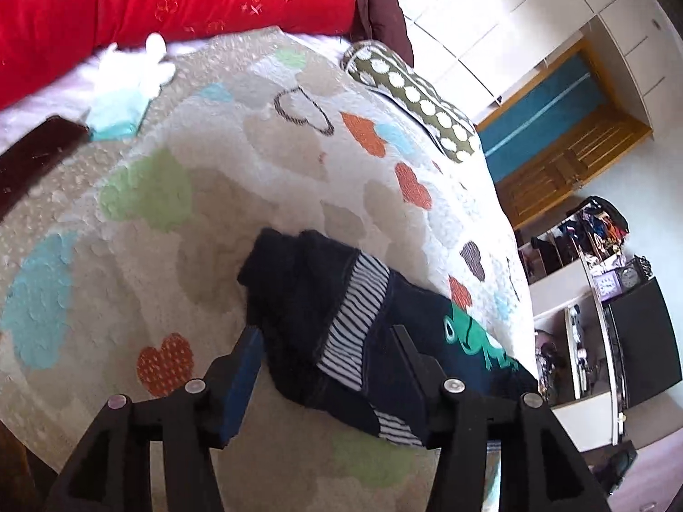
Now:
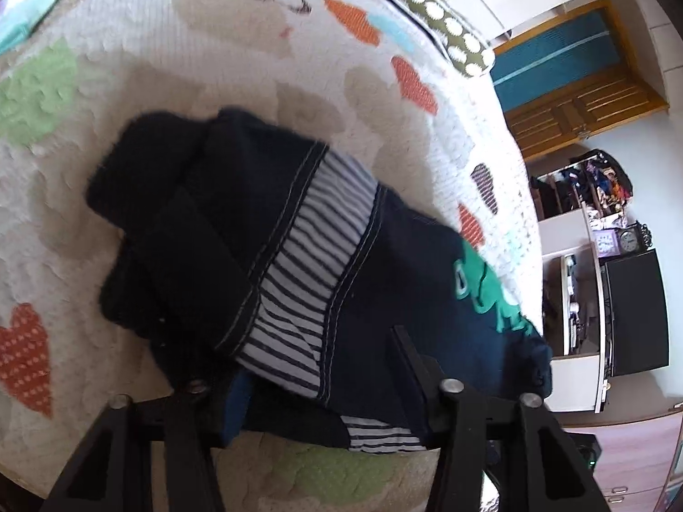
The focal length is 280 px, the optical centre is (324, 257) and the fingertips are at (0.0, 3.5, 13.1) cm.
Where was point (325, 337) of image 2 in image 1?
[363, 360]
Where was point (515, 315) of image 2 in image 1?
[500, 356]
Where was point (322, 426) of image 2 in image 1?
[363, 415]
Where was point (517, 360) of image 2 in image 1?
[506, 392]
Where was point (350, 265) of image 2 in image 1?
[375, 321]
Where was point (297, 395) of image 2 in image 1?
[350, 388]
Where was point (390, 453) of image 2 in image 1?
[407, 445]
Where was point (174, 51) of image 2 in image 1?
[254, 175]
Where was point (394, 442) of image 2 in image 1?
[408, 436]
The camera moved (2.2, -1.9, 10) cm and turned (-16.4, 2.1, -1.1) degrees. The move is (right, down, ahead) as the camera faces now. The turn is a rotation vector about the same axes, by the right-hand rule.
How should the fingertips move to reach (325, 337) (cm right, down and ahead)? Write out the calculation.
Match in image 1: (363, 360)
Lens distortion: small
Without the rotation = (363, 360) rotated by (16.4, -2.1, 1.1) degrees = (349, 276)
Shift in y = 276 − 337 = -61 px
Pixels from centre = 276 − 257 = 19 px
Depth = (focal length × move down − pixels from centre × move ahead) ÷ shift = (280 × (-1.9) − 19 × 10) ÷ (-61) = (-532 − 190) ÷ (-61) = -722 ÷ (-61) = 11.8 cm
Right of the camera = (x − centre x) × depth ÷ focal length = (325 − 324) × 11.8 ÷ 280 = 0.0 cm
Down from the camera = (y − centre y) × depth ÷ focal length = (337 − 257) × 11.8 ÷ 280 = 3.4 cm
Offset = (right, down, depth) − fingertips = (0.0, 3.4, 11.8) − (0.0, 3.5, 13.1) = (0.0, -0.1, -1.3) cm
Between the fingers? yes
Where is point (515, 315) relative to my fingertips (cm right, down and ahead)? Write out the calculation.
Match in image 1: (500, 356)
Lens distortion: too large to triangulate
Depth by eye ≈ 25.2 cm
Right of the camera ≈ 21.0 cm
Down from the camera ≈ 6.4 cm
Offset = (right, down, depth) − fingertips = (21.0, 6.4, 25.2) − (0.0, 3.5, 13.1) = (21.0, 2.9, 12.1) cm
Between the fingers? no
